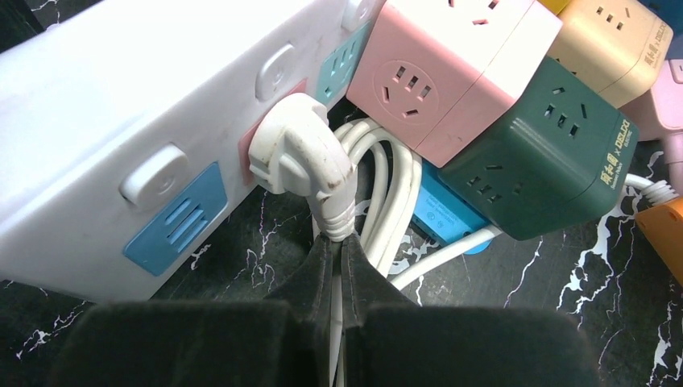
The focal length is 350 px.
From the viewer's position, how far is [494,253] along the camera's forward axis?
8.30 inches

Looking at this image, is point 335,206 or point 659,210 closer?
point 335,206

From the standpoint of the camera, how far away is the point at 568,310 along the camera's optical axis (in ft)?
0.685

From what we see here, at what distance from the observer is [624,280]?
8.49 inches

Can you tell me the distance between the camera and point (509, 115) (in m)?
0.134

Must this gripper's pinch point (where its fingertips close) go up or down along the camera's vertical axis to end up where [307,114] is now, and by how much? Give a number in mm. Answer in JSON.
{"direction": "up", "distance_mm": 44}

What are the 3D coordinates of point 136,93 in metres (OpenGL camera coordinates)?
(-0.040, 0.020, -0.068)

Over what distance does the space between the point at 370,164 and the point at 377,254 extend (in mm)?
67

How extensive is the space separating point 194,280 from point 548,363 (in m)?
0.191

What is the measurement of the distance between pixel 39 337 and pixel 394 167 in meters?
0.203

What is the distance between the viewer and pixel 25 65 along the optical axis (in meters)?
0.064

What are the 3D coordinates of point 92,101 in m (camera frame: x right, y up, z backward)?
(-0.047, 0.018, -0.065)

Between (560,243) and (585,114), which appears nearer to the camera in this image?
(585,114)

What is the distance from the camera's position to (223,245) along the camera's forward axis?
19.6cm

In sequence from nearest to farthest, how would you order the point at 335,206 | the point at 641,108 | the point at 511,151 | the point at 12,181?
1. the point at 12,181
2. the point at 335,206
3. the point at 511,151
4. the point at 641,108

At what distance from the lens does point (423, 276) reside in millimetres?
204

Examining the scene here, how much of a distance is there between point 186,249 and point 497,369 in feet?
0.328

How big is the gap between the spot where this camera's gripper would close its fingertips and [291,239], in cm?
5.8

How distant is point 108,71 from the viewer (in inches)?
2.68

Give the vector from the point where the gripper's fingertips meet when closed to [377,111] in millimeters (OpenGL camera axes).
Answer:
(18, 59, -13)

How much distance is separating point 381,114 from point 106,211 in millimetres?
122

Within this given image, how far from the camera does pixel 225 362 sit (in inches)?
1.22

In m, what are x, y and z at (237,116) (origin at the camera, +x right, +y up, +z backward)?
(-0.028, 0.021, -0.092)

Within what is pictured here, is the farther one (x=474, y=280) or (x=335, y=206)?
(x=474, y=280)

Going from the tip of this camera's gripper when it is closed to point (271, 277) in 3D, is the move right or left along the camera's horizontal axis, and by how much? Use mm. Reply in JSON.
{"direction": "left", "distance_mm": 38}

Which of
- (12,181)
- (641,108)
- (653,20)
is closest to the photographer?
(12,181)

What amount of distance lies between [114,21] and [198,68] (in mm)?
20
